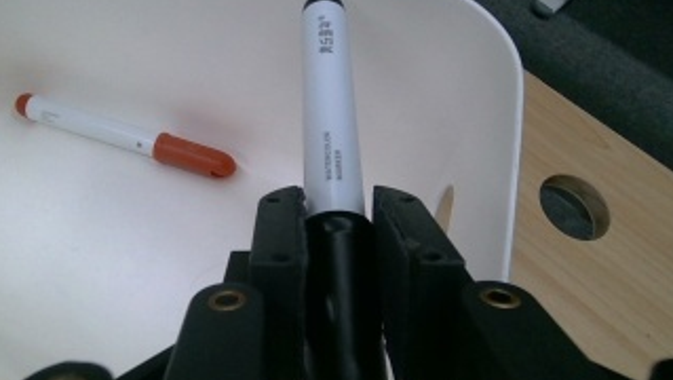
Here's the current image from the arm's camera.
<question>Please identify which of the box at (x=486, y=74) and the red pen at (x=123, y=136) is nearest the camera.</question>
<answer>The box</answer>
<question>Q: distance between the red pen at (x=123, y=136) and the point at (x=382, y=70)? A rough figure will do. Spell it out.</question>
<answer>Sixteen centimetres</answer>
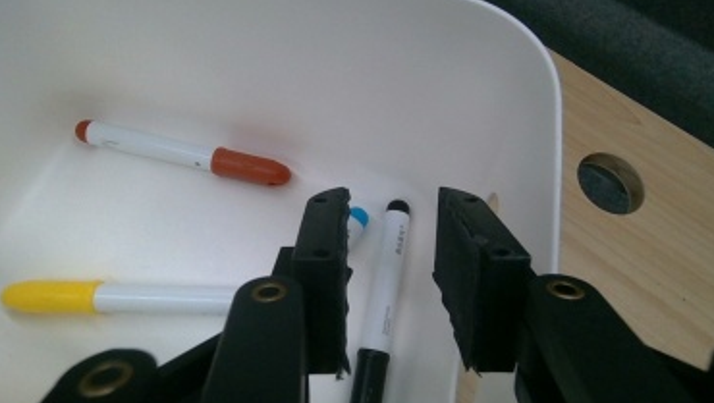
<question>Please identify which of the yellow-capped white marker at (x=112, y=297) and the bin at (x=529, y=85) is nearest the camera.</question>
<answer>The bin</answer>
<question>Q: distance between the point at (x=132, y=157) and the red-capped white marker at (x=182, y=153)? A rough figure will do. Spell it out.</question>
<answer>Four centimetres</answer>
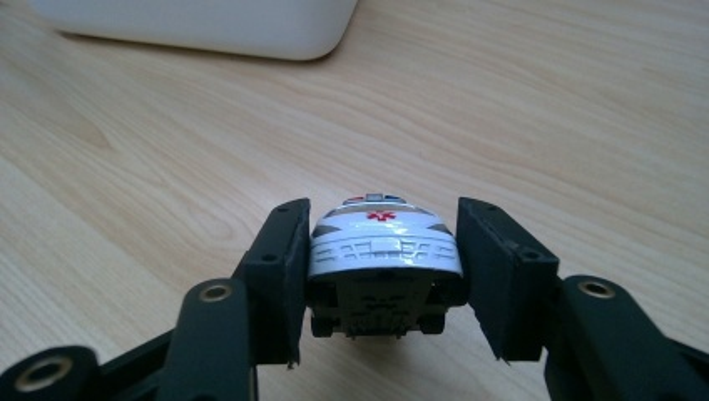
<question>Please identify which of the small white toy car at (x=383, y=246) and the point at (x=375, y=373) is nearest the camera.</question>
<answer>The small white toy car at (x=383, y=246)</answer>
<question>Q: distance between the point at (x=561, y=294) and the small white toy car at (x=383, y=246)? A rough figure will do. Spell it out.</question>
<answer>Four centimetres</answer>
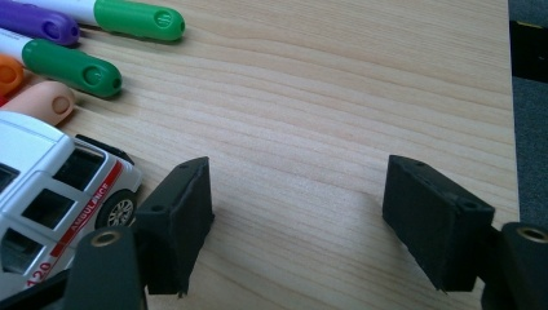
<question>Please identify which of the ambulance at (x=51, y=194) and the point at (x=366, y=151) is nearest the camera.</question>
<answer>The ambulance at (x=51, y=194)</answer>
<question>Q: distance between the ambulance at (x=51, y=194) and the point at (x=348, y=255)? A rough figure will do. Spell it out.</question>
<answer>Nine centimetres</answer>
